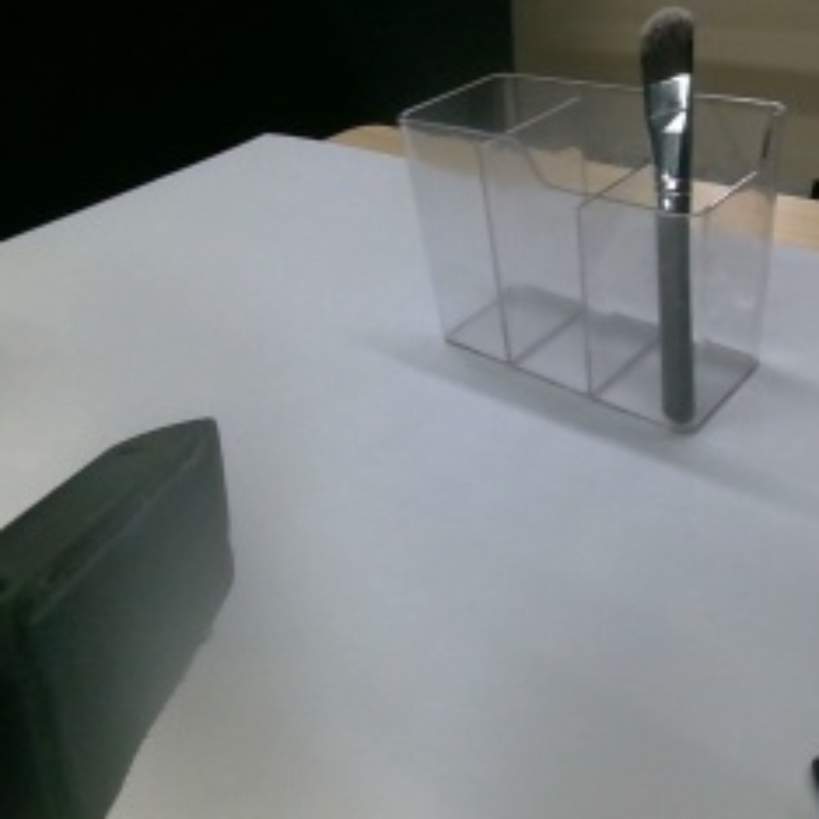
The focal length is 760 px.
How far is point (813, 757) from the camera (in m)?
0.175
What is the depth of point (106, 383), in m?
0.345
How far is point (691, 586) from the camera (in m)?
0.218
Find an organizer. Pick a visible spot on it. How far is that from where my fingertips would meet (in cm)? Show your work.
Where the fingertips would meet: at (569, 441), depth ≈ 11.2 cm
Organizer: at (593, 243), depth ≈ 24.9 cm
Forward = object depth - fingertip depth = 24.9 - 11.2 = 13.7 cm
Right of the fingertips ≈ 1.9 cm
Down from the fingertips ≈ -5.7 cm
Straight-line distance = sqrt(forward^2 + right^2 + down^2) = sqrt(13.7^2 + 1.9^2 + (-5.7)^2) = 15.0 cm
